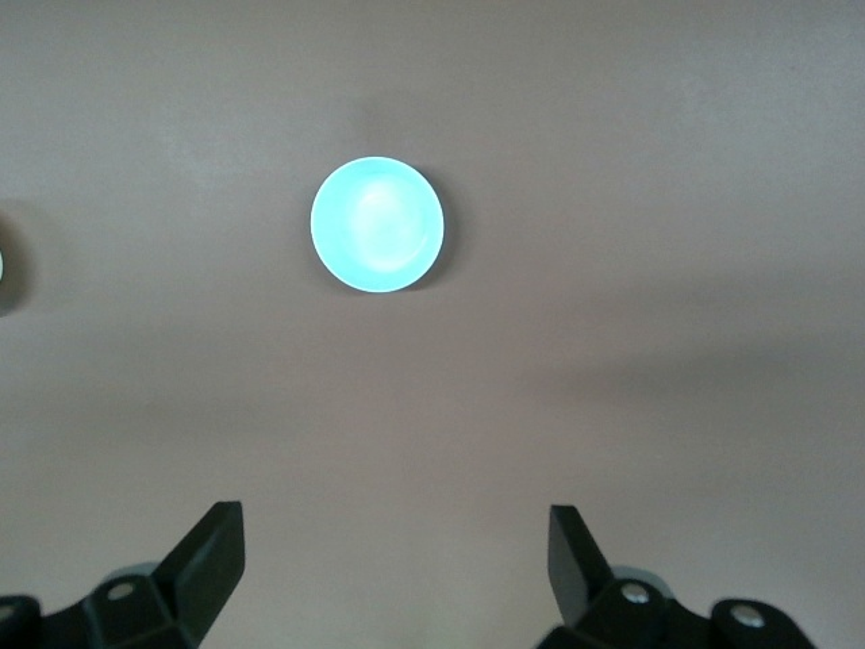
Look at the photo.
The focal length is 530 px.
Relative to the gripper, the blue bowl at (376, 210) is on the left.
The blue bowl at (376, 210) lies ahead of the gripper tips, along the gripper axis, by 35.9cm.
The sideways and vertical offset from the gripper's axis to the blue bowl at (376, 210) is 4.3cm to the left and 13.1cm up.
